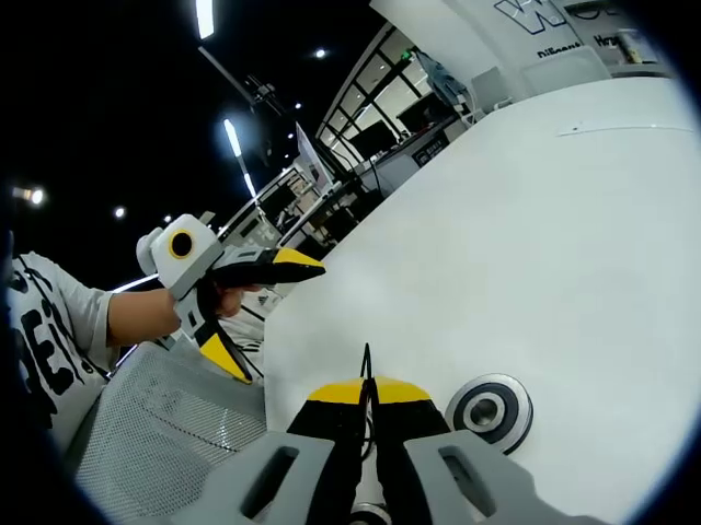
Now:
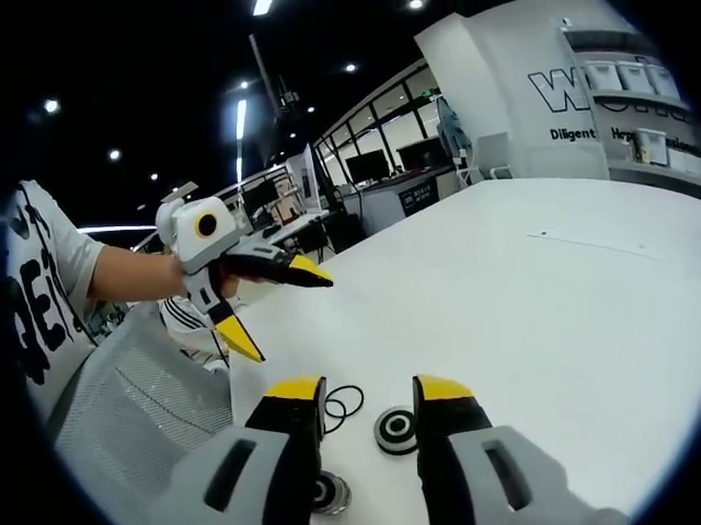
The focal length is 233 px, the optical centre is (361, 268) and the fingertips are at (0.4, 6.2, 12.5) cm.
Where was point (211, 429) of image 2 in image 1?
[241, 445]
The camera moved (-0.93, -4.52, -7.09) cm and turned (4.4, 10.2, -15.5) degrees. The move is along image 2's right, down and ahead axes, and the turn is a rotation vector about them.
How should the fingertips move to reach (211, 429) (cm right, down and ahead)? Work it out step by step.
Match in image 1: (241, 445)
Lens distortion: large, but it has little effect on this depth
Corrected for the turn = (241, 445) rotated by (-4.4, -10.2, 15.5) degrees = (114, 450)
Disparity in x = 114 - 211 = -97 px
Pixels from centre = 114 - 361 = -247 px
Depth = (focal length * move right - pixels from centre * move ahead) / disparity = (233 * (-0.93) - (-247) * (-7.09)) / (-97) = (-216.69 - 1751.23) / (-97) = -1967.92 / (-97) = 20.3 cm
Right of the camera ~ -19.9 cm
Down from the camera ~ 21.4 cm
Offset = (right, down, depth) - fingertips = (-19.9, 21.4, 20.3) - (0.4, 6.2, 12.5) = (-20.3, 15.2, 7.8) cm
Between the fingers? no
